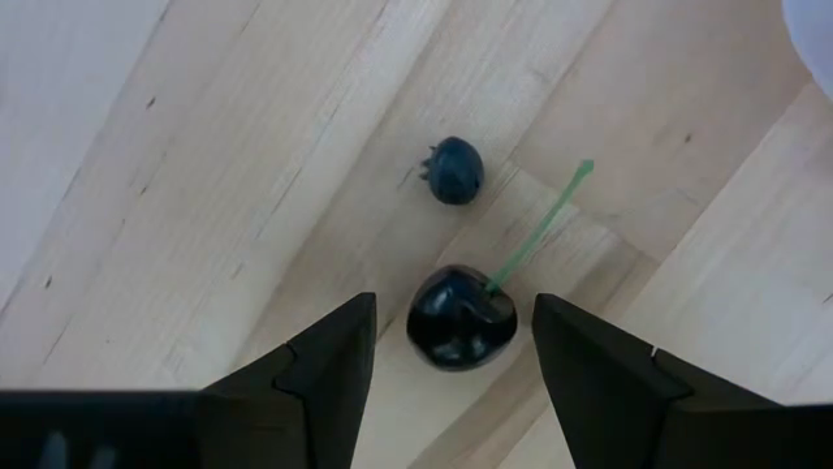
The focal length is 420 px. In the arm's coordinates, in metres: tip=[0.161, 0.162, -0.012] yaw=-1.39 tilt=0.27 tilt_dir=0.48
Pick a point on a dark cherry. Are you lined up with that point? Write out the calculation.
Dark cherry: at (461, 318)
Where the gripper would land: (458, 311)
Error right in the picture ~ 0.000 m
Error up in the picture ~ 0.001 m
Picture right, in the arm's axes = (cos(yaw), sin(yaw)) = (cos(-1.39), sin(-1.39)) = (0.180, -0.984)
Picture up, in the arm's axes = (-sin(yaw), cos(yaw)) = (0.984, 0.180)
Move = error right * picture right + error up * picture up = 0.000 * (0.180, -0.984) + 0.001 * (0.984, 0.180) = (0.001, 0.000) m
New position = tip + move = (0.161, 0.162) + (0.001, 0.000) = (0.162, 0.162) m
Distance to move = sqrt(0.001**2 + 0.000**2) = 0.001 m
Lined up (within 0.02 m)? 0.001 < 0.02, so yes
